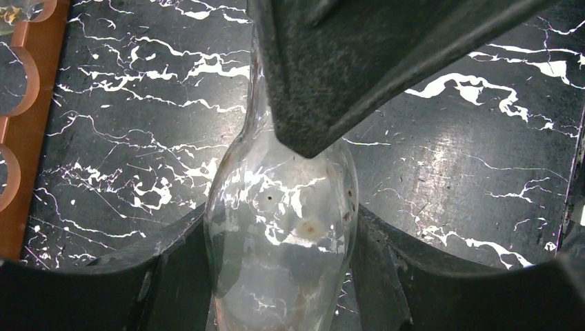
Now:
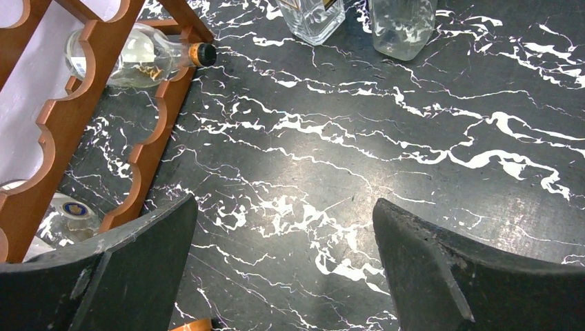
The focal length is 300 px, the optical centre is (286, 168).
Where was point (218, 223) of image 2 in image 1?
[137, 203]
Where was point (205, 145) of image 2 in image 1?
[102, 107]
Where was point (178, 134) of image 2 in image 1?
[63, 97]
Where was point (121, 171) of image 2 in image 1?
out of view
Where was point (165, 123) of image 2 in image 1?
[39, 83]
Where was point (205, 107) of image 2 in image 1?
[94, 56]
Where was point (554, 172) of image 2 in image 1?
[512, 92]
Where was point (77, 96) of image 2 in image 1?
out of view
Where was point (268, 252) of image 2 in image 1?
hidden
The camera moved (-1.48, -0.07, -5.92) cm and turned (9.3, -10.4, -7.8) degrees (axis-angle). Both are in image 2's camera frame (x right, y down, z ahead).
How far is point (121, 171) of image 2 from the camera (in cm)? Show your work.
Match in image 1: out of view, so can't triangulate
Depth: about 44.0 cm
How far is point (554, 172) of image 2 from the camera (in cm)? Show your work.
Match in image 1: (512, 92)
Lens distortion: small
Without the rotation = (512, 92) rotated by (-9.3, 10.4, 7.8) degrees = (612, 173)
Disparity in x = 612 - 554 = 58 px
Pixels from centre = 612 - 286 = 326 px
Depth = (focal length * move right - pixels from centre * move ahead) / disparity = (300 * (-1.48) - 326 * (-5.92)) / 58 = (-444 - (-1929.92)) / 58 = 1485.92 / 58 = 25.6 cm
